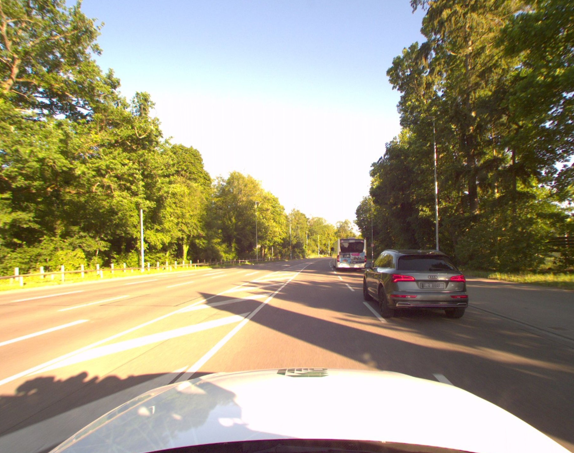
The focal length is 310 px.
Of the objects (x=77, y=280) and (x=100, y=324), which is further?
(x=77, y=280)

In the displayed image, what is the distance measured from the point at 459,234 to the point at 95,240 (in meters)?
30.0

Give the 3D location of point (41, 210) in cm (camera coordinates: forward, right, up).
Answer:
(2403, -1838, 113)

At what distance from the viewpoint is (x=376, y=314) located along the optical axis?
770cm

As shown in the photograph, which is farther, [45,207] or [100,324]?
[45,207]

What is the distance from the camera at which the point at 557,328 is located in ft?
19.4

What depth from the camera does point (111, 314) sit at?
8.09m

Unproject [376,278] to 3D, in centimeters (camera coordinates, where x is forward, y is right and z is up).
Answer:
(809, 242, -139)

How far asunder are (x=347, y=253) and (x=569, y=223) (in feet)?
48.1

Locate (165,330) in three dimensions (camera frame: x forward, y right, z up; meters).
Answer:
(6.23, -2.46, -2.10)

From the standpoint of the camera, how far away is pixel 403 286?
6.30 metres

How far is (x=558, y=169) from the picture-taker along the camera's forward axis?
16764mm

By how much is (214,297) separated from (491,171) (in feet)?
58.6

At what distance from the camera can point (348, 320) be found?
7.00 meters

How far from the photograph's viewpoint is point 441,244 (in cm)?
2864

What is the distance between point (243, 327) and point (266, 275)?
636 inches

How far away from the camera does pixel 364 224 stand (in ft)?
260

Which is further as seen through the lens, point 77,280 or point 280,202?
point 280,202

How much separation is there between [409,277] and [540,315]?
385 cm

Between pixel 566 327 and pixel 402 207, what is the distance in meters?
29.1

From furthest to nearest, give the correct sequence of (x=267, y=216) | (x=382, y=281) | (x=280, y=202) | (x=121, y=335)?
1. (x=280, y=202)
2. (x=267, y=216)
3. (x=382, y=281)
4. (x=121, y=335)

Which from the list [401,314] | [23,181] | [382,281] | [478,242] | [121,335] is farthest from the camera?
[23,181]

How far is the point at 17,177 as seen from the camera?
21017 millimetres
